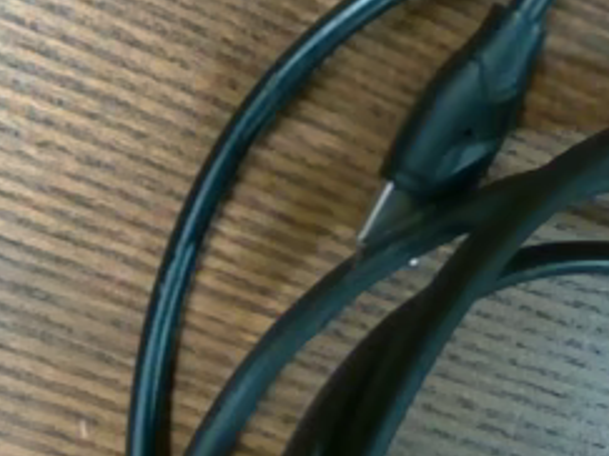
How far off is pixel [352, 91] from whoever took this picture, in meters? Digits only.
0.089
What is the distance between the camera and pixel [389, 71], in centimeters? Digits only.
8.9
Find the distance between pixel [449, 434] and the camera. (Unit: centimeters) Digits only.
9.9
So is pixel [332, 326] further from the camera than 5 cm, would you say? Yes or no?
Yes.
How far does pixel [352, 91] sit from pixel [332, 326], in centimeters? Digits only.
2.7
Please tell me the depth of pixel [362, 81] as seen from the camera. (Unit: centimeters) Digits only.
8.9
